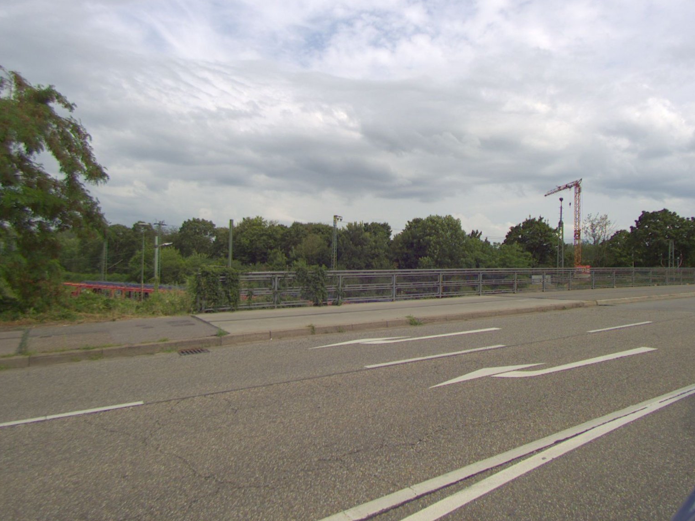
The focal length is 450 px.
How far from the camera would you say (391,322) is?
11.0 metres

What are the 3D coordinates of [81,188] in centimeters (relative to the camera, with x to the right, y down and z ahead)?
(-582, -152, 1000)

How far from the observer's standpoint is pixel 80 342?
7994mm

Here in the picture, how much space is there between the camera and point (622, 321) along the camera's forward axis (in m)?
11.2

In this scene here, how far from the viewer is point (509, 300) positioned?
50.6 feet

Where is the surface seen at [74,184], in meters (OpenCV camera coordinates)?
(-5.85, -1.57, 9.78)

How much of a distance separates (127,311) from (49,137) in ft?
13.9

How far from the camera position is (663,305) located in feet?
48.5

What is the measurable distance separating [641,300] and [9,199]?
1953 centimetres

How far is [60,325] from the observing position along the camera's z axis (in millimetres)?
10036

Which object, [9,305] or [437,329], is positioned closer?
[437,329]

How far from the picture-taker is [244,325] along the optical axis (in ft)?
31.9

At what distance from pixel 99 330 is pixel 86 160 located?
360cm

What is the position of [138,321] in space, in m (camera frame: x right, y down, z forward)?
(-4.76, 1.33, 10.45)

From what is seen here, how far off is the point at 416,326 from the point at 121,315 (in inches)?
281

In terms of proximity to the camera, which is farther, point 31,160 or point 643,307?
point 643,307

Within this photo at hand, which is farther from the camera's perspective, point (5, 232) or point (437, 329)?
point (5, 232)

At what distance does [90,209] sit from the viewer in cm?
1175

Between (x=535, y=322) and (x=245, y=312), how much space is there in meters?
7.39

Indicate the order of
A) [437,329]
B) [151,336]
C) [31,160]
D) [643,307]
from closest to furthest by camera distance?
[151,336], [437,329], [31,160], [643,307]

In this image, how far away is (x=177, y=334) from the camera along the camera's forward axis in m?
8.80

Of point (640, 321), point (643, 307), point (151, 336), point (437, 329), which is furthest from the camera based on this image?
point (643, 307)

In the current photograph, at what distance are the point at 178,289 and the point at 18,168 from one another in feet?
17.5
